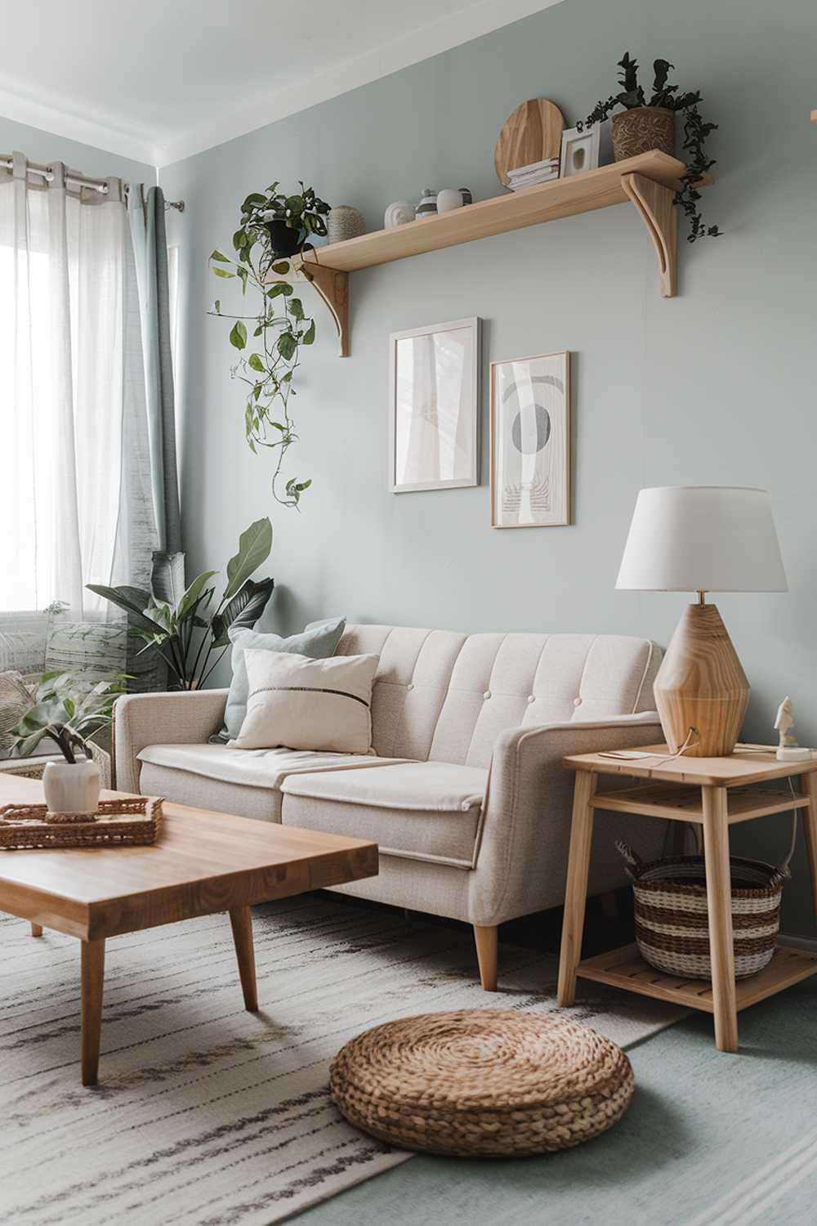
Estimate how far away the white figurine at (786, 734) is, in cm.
259.6
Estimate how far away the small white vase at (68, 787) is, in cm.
245.7
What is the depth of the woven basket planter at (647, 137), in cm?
306.1
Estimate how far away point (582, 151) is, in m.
3.25
